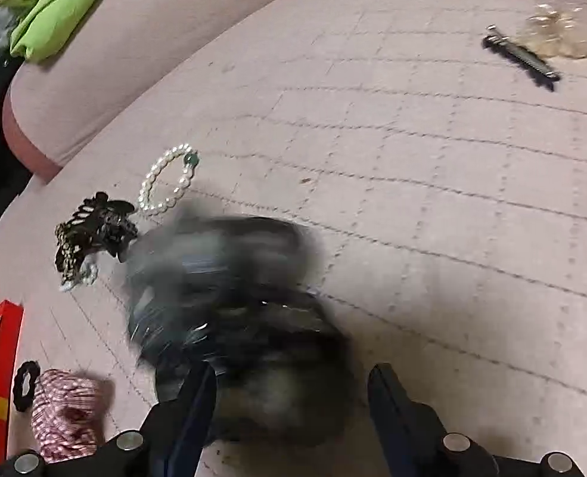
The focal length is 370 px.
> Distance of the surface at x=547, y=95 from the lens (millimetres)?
Depth: 153 millimetres.
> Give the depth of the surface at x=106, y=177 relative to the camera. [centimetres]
It's about 39.2 centimetres away.
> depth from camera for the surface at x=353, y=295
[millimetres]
The depth is 158 millimetres.
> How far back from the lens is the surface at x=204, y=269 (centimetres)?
That's 11.8 centimetres.
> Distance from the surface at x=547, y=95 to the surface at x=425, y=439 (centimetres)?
Roughly 18.4 centimetres.
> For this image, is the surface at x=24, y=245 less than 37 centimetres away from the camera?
no
